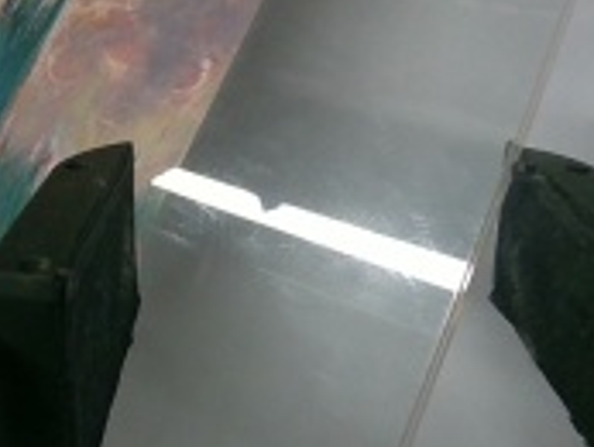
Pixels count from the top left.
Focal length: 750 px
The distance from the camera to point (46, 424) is 7 centimeters.
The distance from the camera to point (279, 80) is 15 centimeters.
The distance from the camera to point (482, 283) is 13 centimeters.
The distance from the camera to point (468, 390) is 13 centimeters.
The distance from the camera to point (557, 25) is 13 centimeters.
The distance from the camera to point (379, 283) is 14 centimeters.
